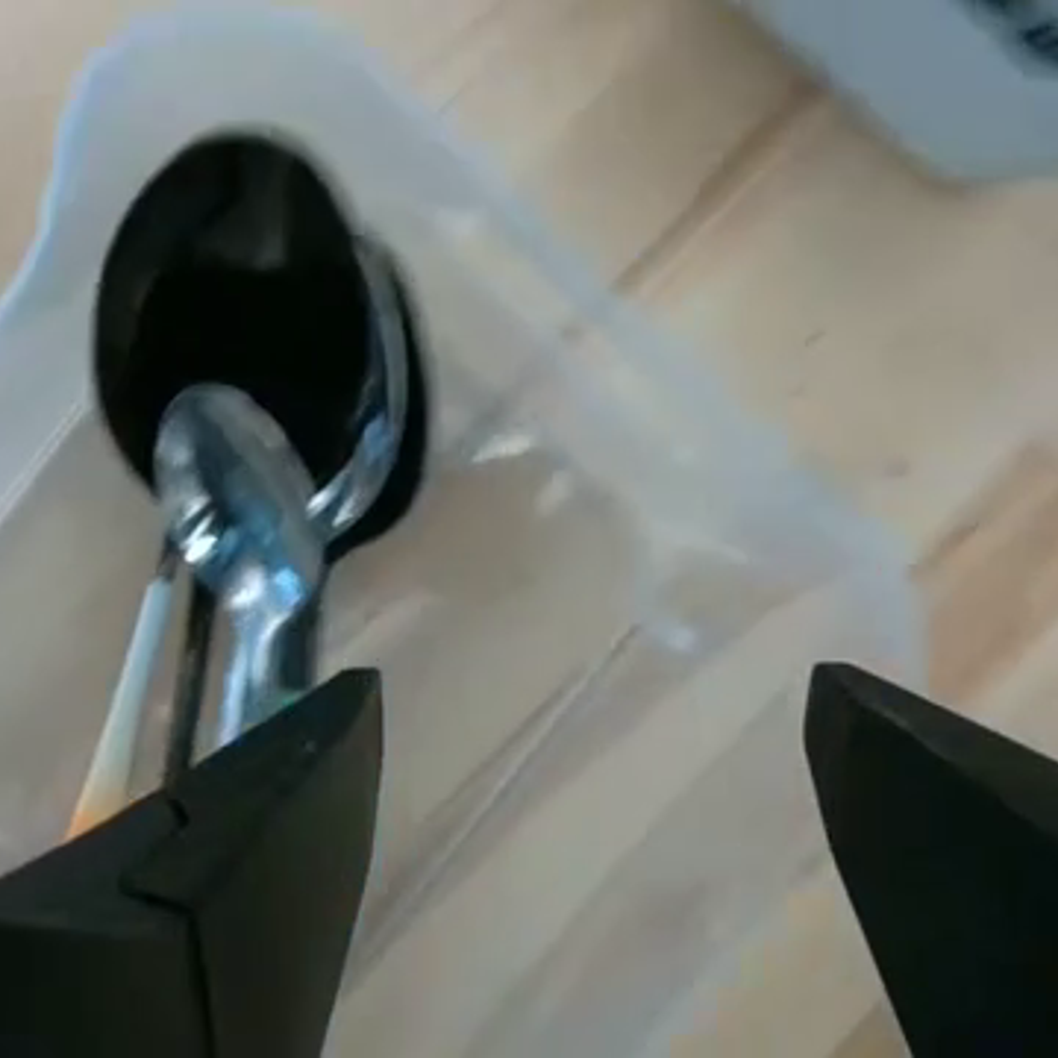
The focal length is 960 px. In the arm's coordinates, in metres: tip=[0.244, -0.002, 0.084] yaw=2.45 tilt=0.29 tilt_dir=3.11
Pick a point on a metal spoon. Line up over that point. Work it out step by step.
Metal spoon: pixel (227, 515)
Going straight down, the gripper lands at: (454, 550)
Gap right in the picture ≈ -0.044 m
Gap up in the picture ≈ 0.014 m
Picture right, in the arm's axes = (cos(yaw), sin(yaw)) = (cos(2.45), sin(2.45)) = (-0.770, 0.638)
Picture up, in the arm's axes = (-sin(yaw), cos(yaw)) = (-0.638, -0.770)
Move = gap right * picture right + gap up * picture up = -0.044 * (-0.770, 0.638) + 0.014 * (-0.638, -0.770) = (0.025, -0.039) m
Target = tip + move = (0.244, -0.002) + (0.025, -0.039) = (0.269, -0.041) m
Distance to move = sqrt(0.025^2 + (-0.039)^2) = 0.046 m
Lined up already (within 0.02 m)? 0.046 >= 0.02, so no
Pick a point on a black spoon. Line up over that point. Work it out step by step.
Black spoon: pixel (257, 310)
Going straight down, the gripper lands at: (454, 550)
Gap right in the picture ≈ -0.037 m
Gap up in the picture ≈ 0.047 m
Picture right, in the arm's axes = (cos(yaw), sin(yaw)) = (cos(2.45), sin(2.45)) = (-0.770, 0.638)
Picture up, in the arm's axes = (-sin(yaw), cos(yaw)) = (-0.638, -0.770)
Move = gap right * picture right + gap up * picture up = -0.037 * (-0.770, 0.638) + 0.047 * (-0.638, -0.770) = (-0.001, -0.060) m
Target = tip + move = (0.244, -0.002) + (-0.001, -0.060) = (0.243, -0.062) m
Distance to move = sqrt((-0.001)^2 + (-0.060)^2) = 0.060 m
Lined up already (within 0.02 m)? 0.060 >= 0.02, so no
